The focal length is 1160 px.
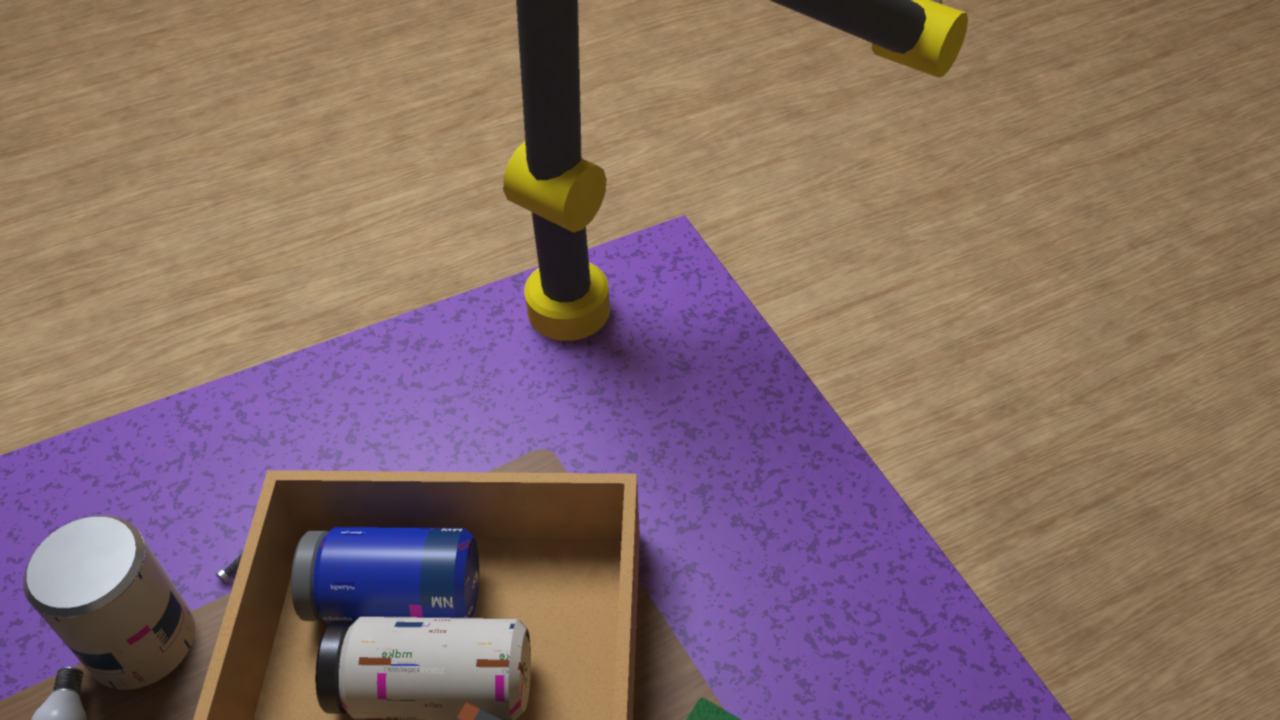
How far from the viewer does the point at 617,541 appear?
850 millimetres

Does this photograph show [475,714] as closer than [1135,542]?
Yes

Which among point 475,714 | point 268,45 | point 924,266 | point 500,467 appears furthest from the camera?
point 268,45

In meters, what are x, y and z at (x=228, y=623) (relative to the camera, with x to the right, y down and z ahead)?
(-0.262, 0.168, 0.735)

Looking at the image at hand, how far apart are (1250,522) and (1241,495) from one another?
4.6 centimetres

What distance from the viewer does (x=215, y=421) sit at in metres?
0.940

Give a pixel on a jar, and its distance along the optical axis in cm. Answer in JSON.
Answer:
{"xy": [385, 574], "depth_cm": 76.5}

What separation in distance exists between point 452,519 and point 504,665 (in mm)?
148

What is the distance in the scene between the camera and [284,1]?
257.7 cm

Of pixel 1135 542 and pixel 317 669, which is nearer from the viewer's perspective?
pixel 317 669

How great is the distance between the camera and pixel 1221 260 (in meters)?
1.962

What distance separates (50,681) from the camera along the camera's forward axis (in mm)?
794

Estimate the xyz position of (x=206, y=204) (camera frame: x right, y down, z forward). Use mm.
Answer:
(-800, -287, 2133)

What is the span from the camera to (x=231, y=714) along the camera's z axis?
73.1 cm

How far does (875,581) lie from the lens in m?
0.826

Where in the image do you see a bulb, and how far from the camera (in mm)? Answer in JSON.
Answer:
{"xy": [64, 697], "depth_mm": 756}

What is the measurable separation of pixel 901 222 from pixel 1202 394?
0.568m

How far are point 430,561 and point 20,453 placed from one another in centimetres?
39.4

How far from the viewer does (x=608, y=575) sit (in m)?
0.832
